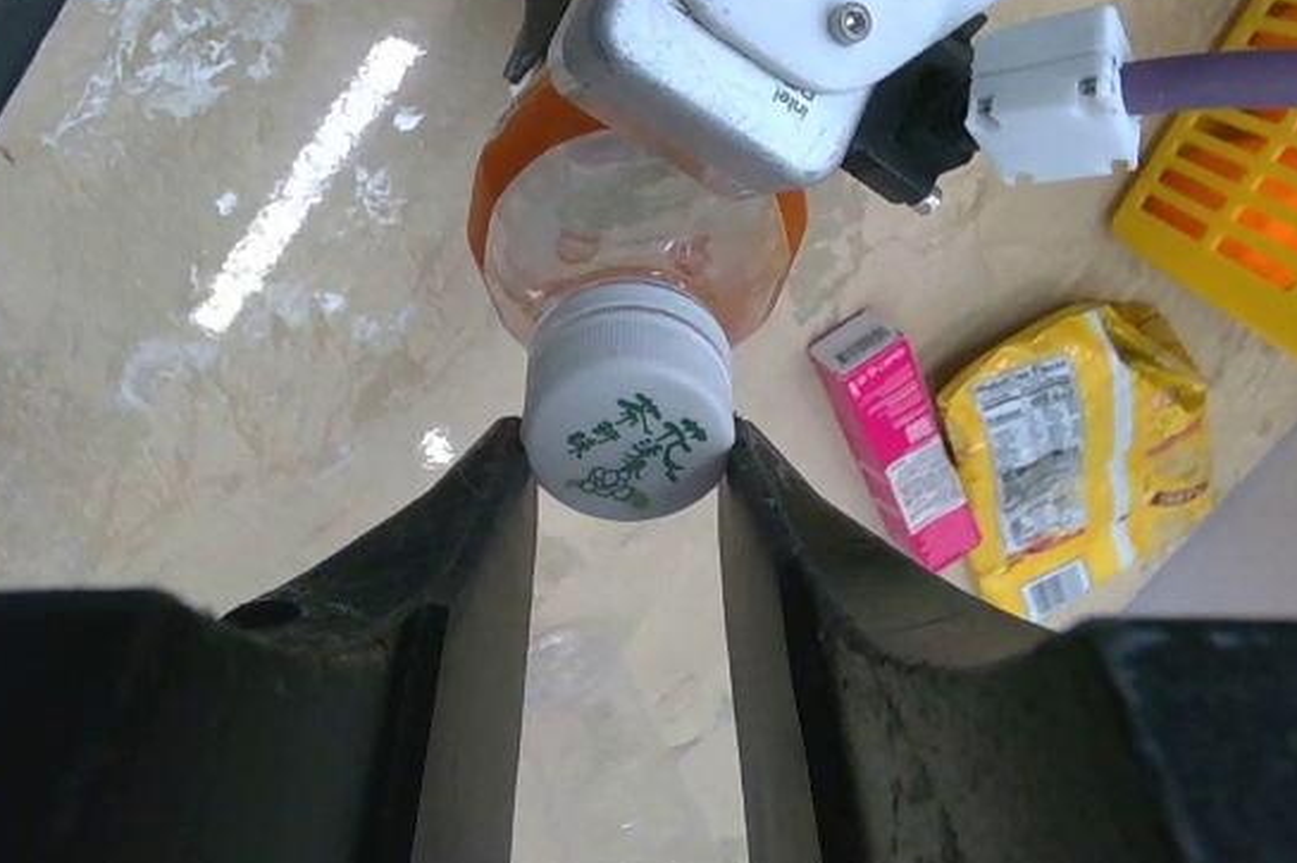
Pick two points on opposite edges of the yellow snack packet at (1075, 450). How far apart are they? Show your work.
True span ≈ 13.9 cm
Edge pixels: (976, 511), (1198, 376)
Span in pixels = √((1198 − 976)² + (511 − 376)²) = 260 px
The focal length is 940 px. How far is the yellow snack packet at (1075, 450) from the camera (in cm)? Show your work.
Distance from the camera = focal length × true span / span in pixels = 940 × 13.9 / 260 = 50.3 cm
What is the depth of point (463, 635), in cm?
6.6
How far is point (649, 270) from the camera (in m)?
0.150
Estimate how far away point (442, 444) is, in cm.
40.5
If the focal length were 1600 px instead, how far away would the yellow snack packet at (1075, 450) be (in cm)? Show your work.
Distance from the camera = focal length × true span / span in pixels = 1600 × 13.9 / 260 = 85.5 cm
